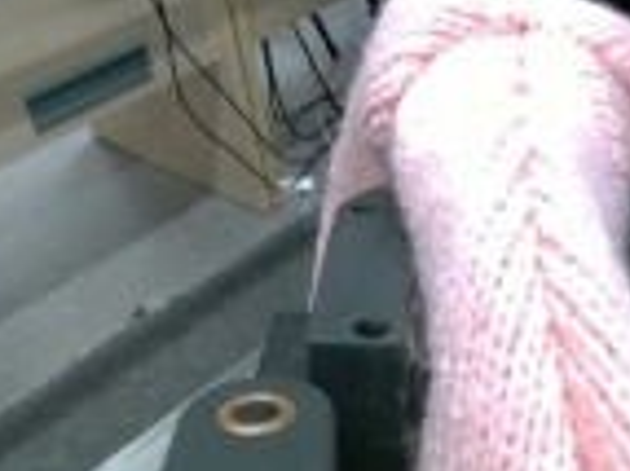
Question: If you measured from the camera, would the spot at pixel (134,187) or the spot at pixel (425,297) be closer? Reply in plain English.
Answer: The spot at pixel (425,297) is closer to the camera.

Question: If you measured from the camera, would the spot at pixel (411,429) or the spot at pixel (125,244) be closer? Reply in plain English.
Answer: The spot at pixel (411,429) is closer to the camera.

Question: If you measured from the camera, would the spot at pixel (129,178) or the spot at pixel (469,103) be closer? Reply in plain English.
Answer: The spot at pixel (469,103) is closer to the camera.

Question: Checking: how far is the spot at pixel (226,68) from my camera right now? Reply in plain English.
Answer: It's roughly 1.65 m from the lens.

